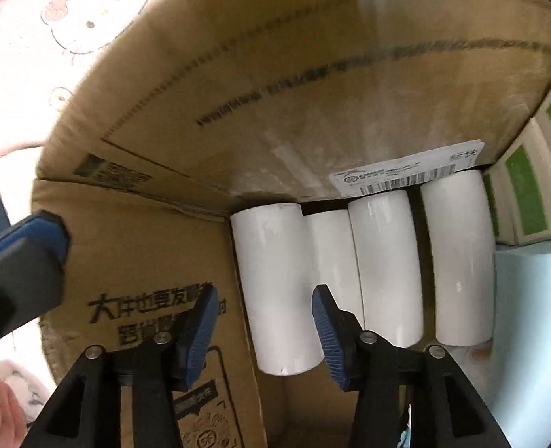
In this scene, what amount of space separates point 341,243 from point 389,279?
4.0 cm

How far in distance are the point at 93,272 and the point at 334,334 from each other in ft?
0.344

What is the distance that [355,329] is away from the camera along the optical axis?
0.256 feet

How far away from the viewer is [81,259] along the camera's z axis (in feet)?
0.270

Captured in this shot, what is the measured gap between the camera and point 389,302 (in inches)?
5.36

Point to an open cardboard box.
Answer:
(262, 78)

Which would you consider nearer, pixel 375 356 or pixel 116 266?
pixel 375 356

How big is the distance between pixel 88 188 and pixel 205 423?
0.155 meters

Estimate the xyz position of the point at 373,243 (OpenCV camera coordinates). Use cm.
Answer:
(6.1, 1.2, 14.4)

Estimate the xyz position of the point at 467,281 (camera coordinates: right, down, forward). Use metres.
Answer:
(0.103, 0.030, 0.097)

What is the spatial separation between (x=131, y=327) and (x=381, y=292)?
0.474 feet

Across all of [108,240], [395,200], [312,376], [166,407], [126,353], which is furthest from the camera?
[312,376]

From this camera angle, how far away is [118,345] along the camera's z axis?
8.8 centimetres

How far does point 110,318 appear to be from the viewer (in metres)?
0.089

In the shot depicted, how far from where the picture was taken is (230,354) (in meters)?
0.152

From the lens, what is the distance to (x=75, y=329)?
0.234ft

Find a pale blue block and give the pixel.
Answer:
[531,316]

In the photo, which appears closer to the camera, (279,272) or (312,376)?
(279,272)

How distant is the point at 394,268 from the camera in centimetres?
13.7
